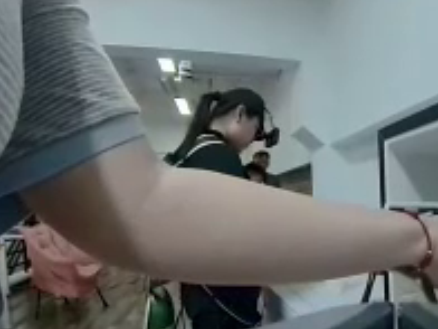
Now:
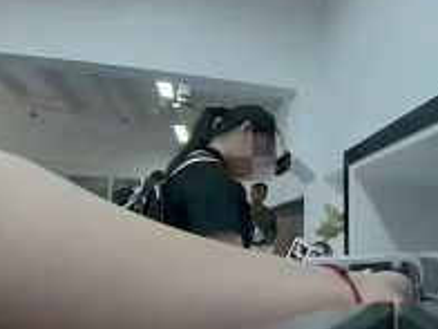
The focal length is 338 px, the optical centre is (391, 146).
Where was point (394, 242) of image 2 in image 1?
[420, 196]
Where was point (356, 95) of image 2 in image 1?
[360, 65]
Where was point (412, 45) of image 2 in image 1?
[415, 20]
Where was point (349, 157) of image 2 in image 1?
[384, 134]
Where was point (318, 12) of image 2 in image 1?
out of view
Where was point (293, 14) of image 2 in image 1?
out of view
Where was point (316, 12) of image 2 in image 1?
out of view
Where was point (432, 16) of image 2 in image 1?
out of view
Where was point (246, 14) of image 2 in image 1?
out of view
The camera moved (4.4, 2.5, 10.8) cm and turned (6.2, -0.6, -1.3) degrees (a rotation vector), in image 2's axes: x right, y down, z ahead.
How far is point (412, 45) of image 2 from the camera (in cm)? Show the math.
In image 1: (415, 20)
Lens distortion: too large to triangulate
Depth by eye ≈ 135.6 cm
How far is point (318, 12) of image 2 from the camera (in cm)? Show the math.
In image 1: out of view, so can't triangulate
Depth by eye ≈ 252.0 cm
